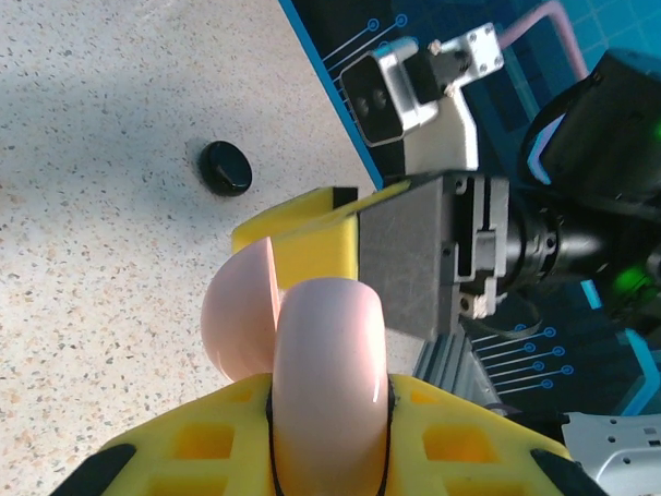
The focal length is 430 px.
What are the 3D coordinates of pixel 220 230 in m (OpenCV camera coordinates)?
(-0.089, -0.014, 0.342)

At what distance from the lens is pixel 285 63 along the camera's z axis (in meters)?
0.549

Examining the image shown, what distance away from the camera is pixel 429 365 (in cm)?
57.0

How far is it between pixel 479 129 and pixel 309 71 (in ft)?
0.860

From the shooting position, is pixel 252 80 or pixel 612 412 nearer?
pixel 252 80

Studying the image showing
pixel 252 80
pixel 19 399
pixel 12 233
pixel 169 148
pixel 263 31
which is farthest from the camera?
pixel 263 31

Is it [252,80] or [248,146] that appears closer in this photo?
[248,146]

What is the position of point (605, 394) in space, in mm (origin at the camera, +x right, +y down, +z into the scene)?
(444, 235, 685)

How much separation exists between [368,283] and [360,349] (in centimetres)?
7.7

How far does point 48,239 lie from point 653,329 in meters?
0.327

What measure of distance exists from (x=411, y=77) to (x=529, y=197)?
0.091 m

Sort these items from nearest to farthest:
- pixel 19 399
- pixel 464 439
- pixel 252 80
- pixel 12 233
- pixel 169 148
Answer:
pixel 464 439
pixel 19 399
pixel 12 233
pixel 169 148
pixel 252 80

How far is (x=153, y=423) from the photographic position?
69mm

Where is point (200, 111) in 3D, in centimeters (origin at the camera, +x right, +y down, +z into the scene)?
(-11.6, -12.1, 37.4)

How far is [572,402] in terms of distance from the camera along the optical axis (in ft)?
2.330

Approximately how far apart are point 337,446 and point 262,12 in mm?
594

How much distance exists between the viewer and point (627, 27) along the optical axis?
521mm

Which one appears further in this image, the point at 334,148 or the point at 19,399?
the point at 334,148

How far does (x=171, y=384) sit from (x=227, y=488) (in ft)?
0.744

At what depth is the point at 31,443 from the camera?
7.54 inches

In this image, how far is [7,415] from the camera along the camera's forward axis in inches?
7.39

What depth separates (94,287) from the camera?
9.48 inches

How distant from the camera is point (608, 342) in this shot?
65.6 cm
